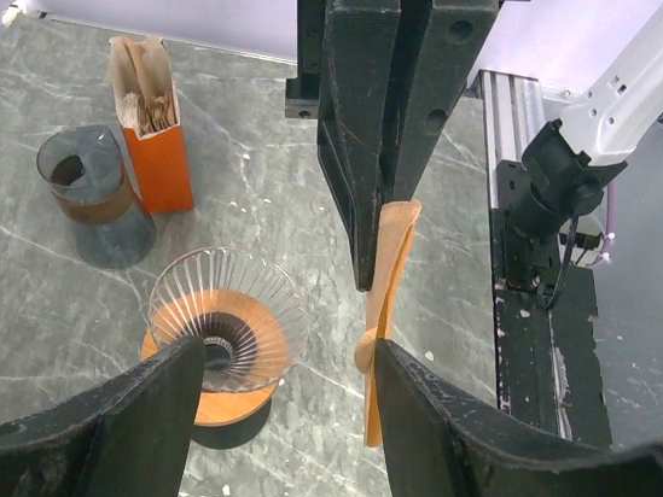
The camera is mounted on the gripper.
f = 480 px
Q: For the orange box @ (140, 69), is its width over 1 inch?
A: yes
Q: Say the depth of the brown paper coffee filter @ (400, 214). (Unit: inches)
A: Somewhere near 7.3 inches.
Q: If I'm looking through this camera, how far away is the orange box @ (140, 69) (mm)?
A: The orange box @ (140, 69) sits about 465 millimeters away.
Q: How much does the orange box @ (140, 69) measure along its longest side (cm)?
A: It's about 17.4 centimeters long.
